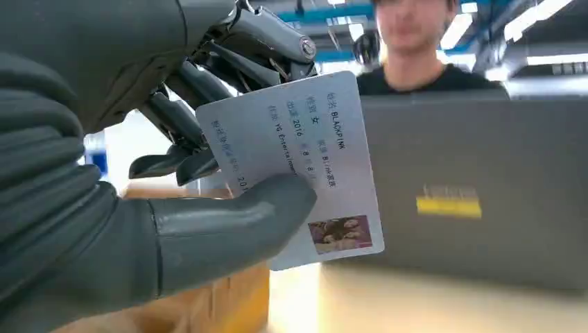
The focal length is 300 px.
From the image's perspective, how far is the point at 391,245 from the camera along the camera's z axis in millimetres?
402

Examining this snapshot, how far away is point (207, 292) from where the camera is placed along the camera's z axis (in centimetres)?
24.0

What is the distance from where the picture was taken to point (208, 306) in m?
0.241
